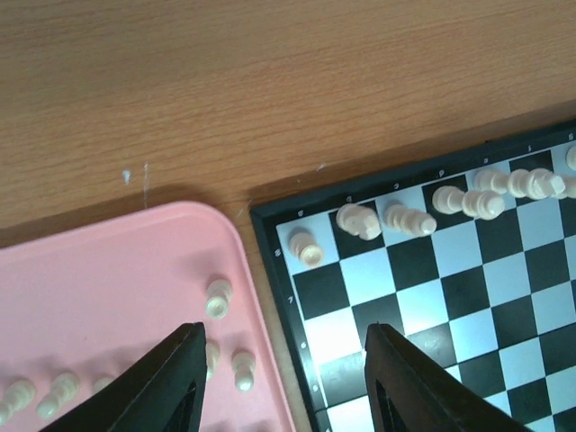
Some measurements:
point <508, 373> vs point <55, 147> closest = point <55, 147>
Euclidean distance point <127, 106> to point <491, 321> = 0.278 m
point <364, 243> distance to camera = 0.224 m
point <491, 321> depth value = 0.241 m
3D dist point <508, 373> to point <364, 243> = 0.145 m
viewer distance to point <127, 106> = 0.212 m
